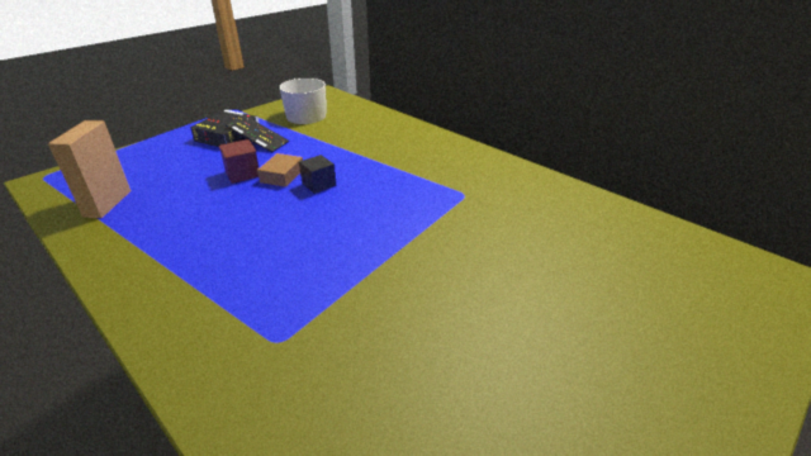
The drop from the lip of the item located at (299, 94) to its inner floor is 0.065 m.
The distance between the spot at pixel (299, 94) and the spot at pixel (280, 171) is 0.261 m.
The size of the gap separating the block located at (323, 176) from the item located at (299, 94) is 0.238 m.
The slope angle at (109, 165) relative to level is 90 degrees.
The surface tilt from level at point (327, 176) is 90 degrees.
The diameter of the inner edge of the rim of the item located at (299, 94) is 0.093 m.
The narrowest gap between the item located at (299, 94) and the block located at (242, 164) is 0.192 m.
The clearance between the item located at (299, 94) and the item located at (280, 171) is 0.189 m.
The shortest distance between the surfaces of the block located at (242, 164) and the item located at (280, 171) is 0.008 m.
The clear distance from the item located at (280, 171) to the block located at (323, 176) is 0.019 m.
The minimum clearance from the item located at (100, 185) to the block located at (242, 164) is 0.154 m.
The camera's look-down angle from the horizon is 35 degrees.
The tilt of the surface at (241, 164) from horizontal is 90 degrees.
